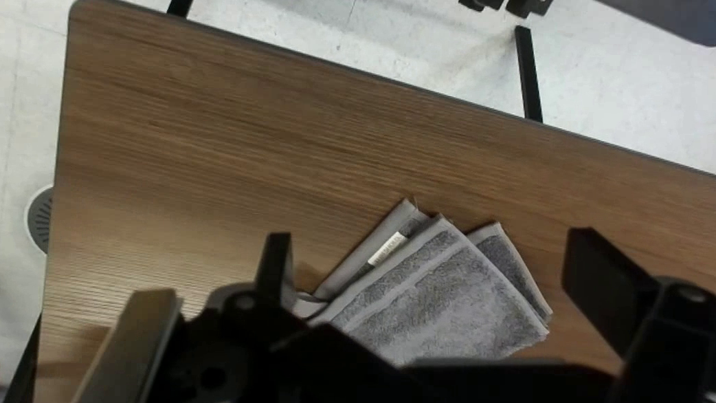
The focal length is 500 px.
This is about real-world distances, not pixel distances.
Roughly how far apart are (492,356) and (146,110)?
412 millimetres

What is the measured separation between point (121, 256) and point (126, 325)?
1.272ft

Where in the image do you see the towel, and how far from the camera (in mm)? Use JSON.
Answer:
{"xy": [442, 303], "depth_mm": 489}

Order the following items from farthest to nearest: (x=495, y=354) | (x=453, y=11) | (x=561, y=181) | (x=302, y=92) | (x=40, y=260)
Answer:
(x=40, y=260) → (x=453, y=11) → (x=495, y=354) → (x=561, y=181) → (x=302, y=92)

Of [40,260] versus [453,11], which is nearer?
[453,11]

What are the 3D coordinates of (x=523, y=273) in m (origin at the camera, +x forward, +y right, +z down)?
(0.480, 0.156, 0.068)

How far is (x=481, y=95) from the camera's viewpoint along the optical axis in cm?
120.9

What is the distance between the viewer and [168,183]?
424 millimetres

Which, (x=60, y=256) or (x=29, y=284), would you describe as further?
(x=29, y=284)

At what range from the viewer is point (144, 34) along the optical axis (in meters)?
0.368

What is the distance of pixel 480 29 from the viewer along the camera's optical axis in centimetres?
113.8

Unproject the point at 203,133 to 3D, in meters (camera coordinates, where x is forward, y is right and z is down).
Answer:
(0.407, -0.126, -0.056)

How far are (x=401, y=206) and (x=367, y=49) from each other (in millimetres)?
769

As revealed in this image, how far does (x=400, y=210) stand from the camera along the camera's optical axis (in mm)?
450

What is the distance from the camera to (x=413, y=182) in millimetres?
444

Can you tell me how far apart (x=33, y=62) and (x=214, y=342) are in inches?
49.18

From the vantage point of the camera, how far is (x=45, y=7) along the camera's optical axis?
1046 millimetres

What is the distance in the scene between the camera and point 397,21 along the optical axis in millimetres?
1112
